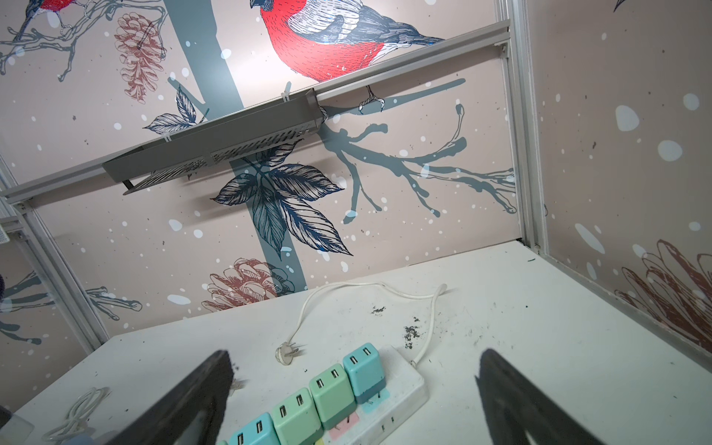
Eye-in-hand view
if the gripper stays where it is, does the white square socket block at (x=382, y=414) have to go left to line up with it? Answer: Yes
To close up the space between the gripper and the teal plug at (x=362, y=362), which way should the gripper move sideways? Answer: right
